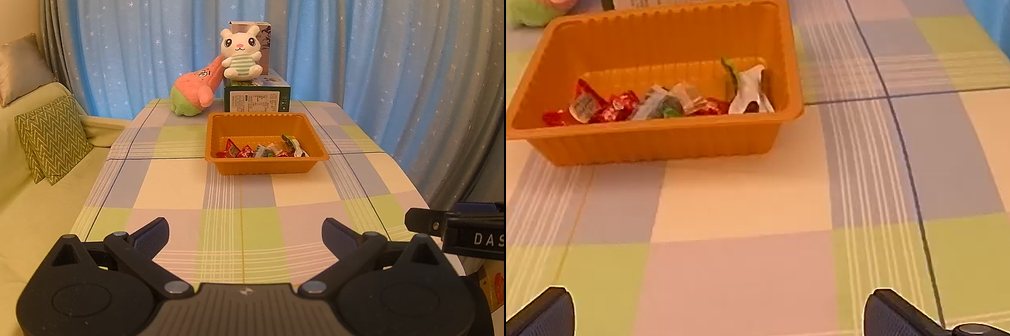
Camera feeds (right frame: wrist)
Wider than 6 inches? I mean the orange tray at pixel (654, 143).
yes

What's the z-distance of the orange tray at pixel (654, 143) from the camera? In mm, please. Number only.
534

